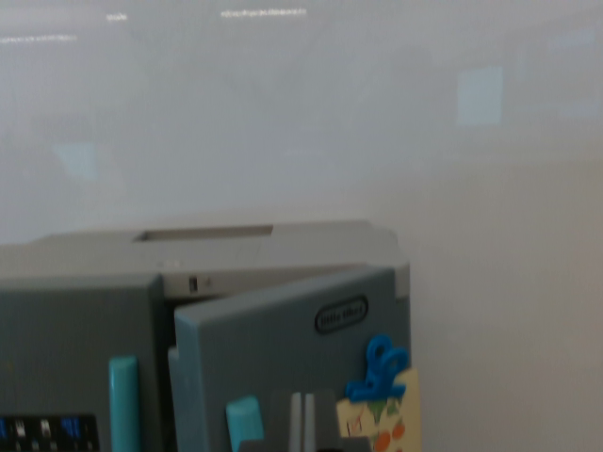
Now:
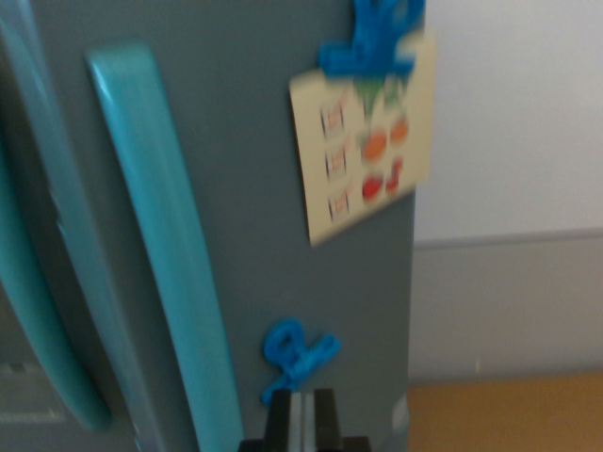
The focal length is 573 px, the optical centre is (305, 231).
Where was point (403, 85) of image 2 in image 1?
[399, 402]
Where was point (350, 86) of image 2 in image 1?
[365, 406]
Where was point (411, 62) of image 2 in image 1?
[403, 389]
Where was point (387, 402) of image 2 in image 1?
out of view
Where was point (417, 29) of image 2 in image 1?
[405, 371]
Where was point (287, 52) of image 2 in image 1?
[328, 389]
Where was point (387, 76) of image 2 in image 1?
[388, 398]
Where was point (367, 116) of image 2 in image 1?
[377, 423]
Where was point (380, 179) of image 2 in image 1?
out of view
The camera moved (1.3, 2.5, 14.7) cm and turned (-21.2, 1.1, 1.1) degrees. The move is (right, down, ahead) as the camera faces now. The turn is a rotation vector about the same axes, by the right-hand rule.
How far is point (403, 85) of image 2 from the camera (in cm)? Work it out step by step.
Match in image 1: (399, 402)
Lens distortion: small
Corrected for the turn = (399, 402) rotated by (21.2, -1.1, -1.1) degrees = (385, 183)
Parallax in y = 183 − 85 = 98 px
Pixels from centre = 183 − 231 = -48 px
Depth = (focal length × move down − pixels from centre × move ahead) ÷ parallax = (573 × 2.5 − (-48) × 14.7) ÷ 98 = (1432.5 − (-705.6)) ÷ 98 = 2138.1 ÷ 98 = 21.8 cm
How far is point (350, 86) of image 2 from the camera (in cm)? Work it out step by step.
Match in image 1: (365, 406)
Lens distortion: small
Corrected for the turn = (365, 406) rotated by (21.2, -1.1, -1.1) degrees = (353, 188)
Parallax in y = 188 − 86 = 102 px
Pixels from centre = 188 − 231 = -43 px
Depth = (focal length × move down − pixels from centre × move ahead) ÷ parallax = (573 × 2.5 − (-43) × 14.7) ÷ 102 = (1432.5 − (-632.1)) ÷ 102 = 2064.6 ÷ 102 = 20.2 cm
